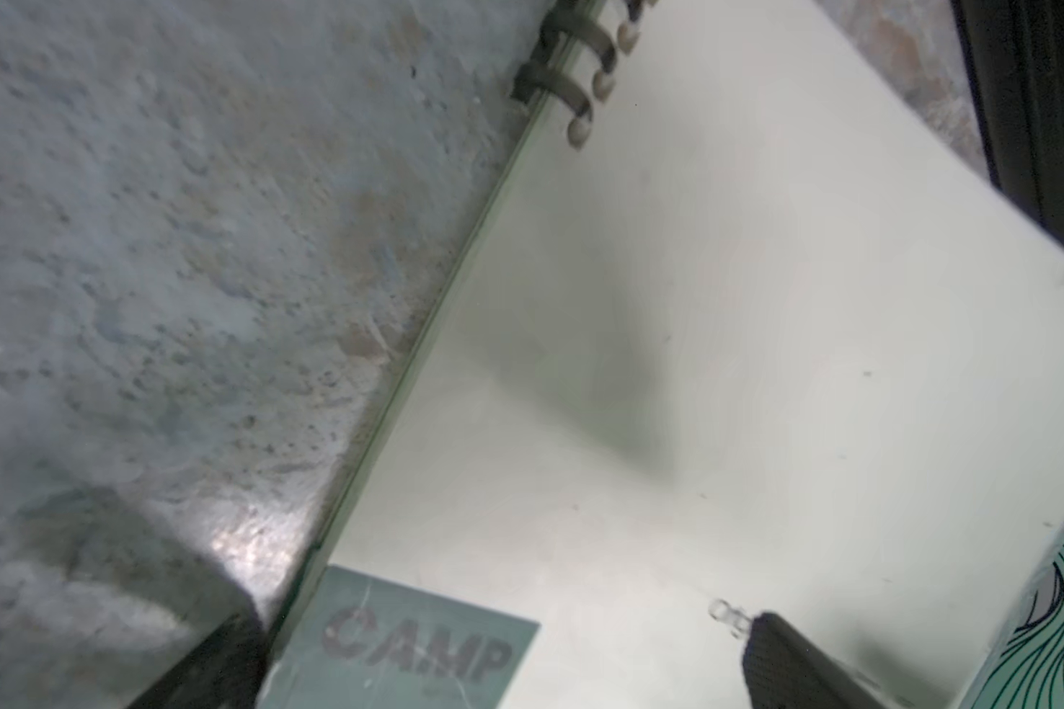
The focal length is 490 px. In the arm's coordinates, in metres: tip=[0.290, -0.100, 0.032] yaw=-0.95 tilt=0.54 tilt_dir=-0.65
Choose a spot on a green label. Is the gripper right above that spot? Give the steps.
Green label: pixel (405, 671)
Spot straight below the gripper: (465, 572)
Error right in the picture: about -0.015 m
Error up in the picture: about -0.020 m
Picture right, in the arm's axes = (cos(yaw), sin(yaw)) = (cos(-0.95), sin(-0.95)) = (0.582, -0.813)
Picture up, in the arm's axes = (-sin(yaw), cos(yaw)) = (0.813, 0.582)
Move = error right * picture right + error up * picture up = -0.015 * (0.582, -0.813) + (-0.020) * (0.813, 0.582) = (-0.025, 0.001) m
Goal = tip + move = (0.290, -0.100) + (-0.025, 0.001) = (0.265, -0.099) m
Distance to move = sqrt((-0.025)^2 + 0.001^2) = 0.025 m
Lined up (within 0.02 m)? 0.025 >= 0.02, so no
